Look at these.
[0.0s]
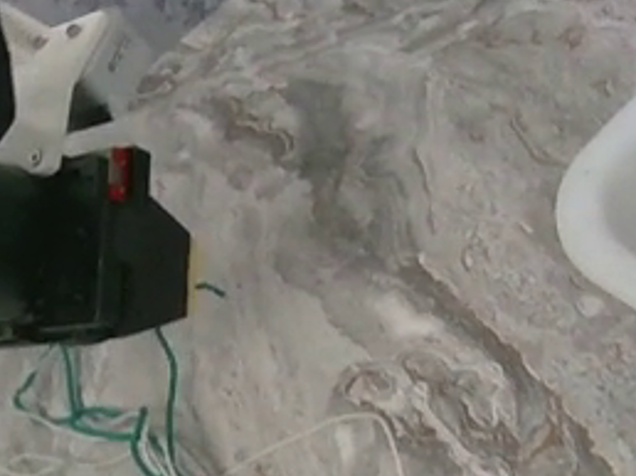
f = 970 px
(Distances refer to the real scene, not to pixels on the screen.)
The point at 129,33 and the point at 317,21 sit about 23 centimetres from each other.
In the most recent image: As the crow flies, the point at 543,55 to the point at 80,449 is 30 centimetres.
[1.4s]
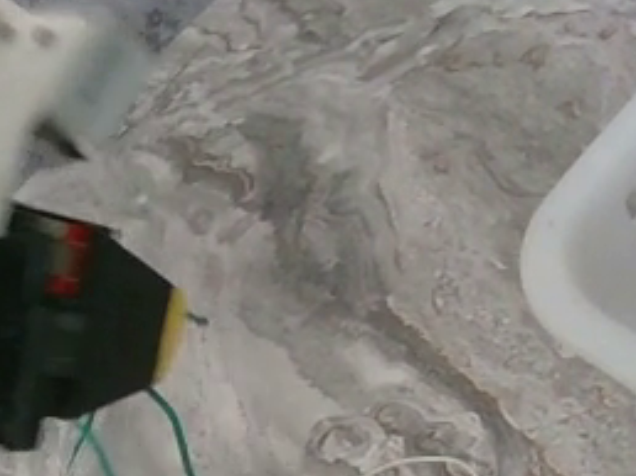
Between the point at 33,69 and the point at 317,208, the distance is 22 centimetres.
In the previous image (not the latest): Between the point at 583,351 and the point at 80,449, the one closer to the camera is the point at 583,351.
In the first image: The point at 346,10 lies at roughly 59 centimetres from the camera.
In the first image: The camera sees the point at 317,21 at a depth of 60 centimetres.
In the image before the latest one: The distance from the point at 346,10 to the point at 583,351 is 29 centimetres.
